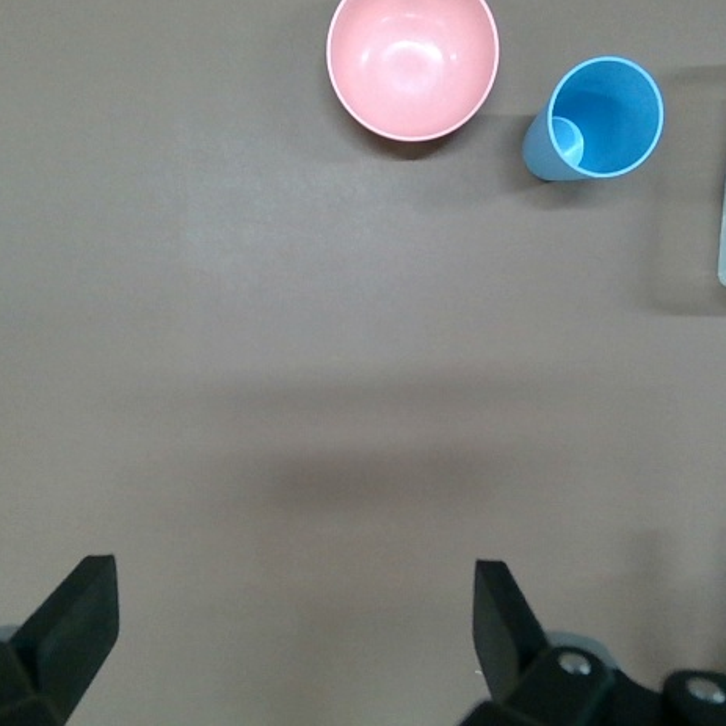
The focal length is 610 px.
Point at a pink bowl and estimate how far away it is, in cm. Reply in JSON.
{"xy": [413, 54], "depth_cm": 51.4}
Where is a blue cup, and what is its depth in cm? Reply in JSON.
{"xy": [602, 116], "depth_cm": 49.3}
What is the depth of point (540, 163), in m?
0.50
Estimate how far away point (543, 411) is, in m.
0.56
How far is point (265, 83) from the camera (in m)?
0.53
